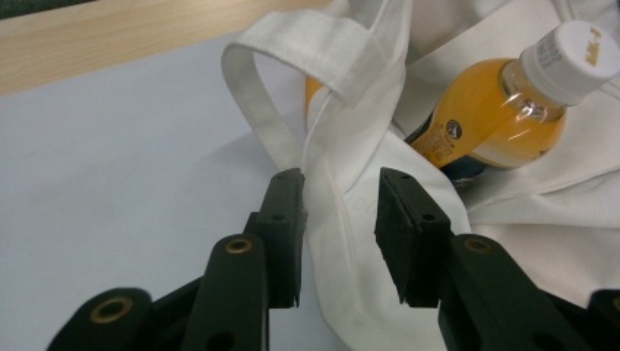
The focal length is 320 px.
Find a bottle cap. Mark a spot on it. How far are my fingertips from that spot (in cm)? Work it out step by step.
Where the fingertips would meet: pixel (337, 196), depth ~ 11.4 cm
Bottle cap: pixel (571, 62), depth ~ 12.3 cm
Ahead = object depth - fingertip depth = 12.3 - 11.4 = 0.9 cm
Right of the fingertips ~ 9.2 cm
Down from the fingertips ~ -5.2 cm
Distance = sqrt(ahead**2 + right**2 + down**2) = sqrt(0.9**2 + 9.2**2 + (-5.2)**2) = 10.6 cm
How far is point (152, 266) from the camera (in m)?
0.218
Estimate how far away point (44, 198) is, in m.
0.222
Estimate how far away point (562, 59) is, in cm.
12.5
